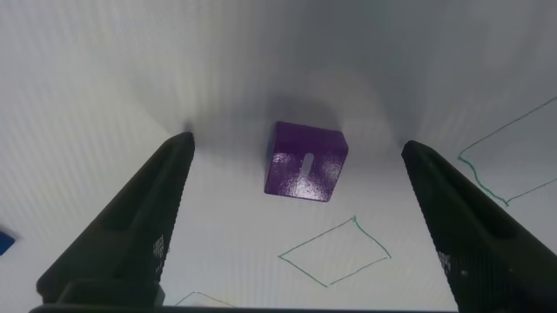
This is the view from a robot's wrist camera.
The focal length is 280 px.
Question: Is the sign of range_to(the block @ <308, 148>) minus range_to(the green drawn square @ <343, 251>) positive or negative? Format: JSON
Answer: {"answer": "negative"}

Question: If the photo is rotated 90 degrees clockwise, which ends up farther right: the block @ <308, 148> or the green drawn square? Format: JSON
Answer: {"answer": "the block"}

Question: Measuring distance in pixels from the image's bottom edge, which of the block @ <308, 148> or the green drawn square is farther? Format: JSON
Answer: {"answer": "the block"}

